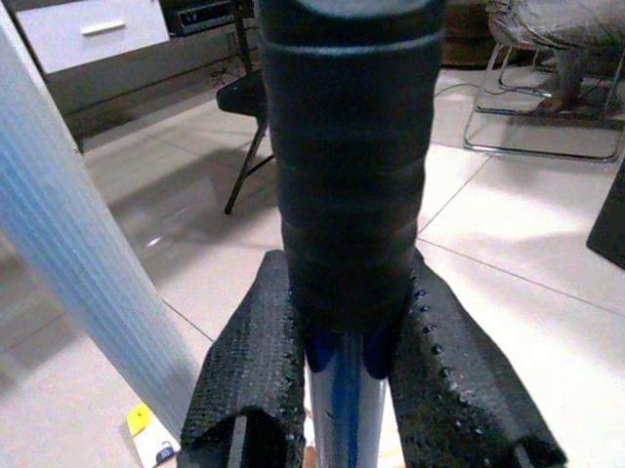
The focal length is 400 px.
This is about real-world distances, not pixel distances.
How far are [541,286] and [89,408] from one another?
3.046 ft

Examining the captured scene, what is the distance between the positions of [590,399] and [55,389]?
0.96 m

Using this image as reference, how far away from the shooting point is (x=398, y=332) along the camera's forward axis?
7.4 cm

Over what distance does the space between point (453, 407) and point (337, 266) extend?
26mm

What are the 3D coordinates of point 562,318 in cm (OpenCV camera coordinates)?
(48.7, 17.5, 77.2)

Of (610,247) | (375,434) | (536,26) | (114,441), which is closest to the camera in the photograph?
(375,434)

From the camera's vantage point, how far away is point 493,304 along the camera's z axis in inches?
31.99

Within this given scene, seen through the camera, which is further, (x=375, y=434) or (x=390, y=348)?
(x=375, y=434)

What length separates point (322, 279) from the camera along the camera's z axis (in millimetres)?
65

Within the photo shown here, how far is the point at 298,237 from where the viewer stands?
0.06 meters

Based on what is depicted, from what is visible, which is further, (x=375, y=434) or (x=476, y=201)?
(x=476, y=201)

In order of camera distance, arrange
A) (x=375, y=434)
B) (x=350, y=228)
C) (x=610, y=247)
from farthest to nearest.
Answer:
(x=610, y=247), (x=375, y=434), (x=350, y=228)

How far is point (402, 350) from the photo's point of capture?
71 mm

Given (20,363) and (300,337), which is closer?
(300,337)

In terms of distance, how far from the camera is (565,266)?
0.87 meters

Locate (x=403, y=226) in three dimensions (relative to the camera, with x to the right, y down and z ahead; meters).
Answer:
(0.014, 0.000, 0.061)

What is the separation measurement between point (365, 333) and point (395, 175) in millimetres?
30

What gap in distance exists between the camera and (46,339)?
0.85 metres

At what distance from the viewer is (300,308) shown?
0.234ft

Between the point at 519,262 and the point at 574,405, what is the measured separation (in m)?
0.34

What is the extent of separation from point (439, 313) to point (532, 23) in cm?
132.4

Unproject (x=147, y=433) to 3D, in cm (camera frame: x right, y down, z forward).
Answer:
(-28.4, 34.7, 66.6)

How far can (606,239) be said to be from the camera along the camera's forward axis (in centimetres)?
85.6
